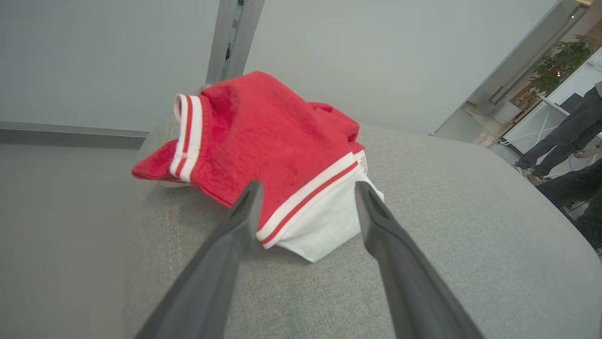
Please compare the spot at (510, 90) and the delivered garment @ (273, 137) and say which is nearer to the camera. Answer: the delivered garment @ (273, 137)
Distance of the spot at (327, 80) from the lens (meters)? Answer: 0.598 m.
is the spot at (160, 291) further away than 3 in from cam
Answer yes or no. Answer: Yes
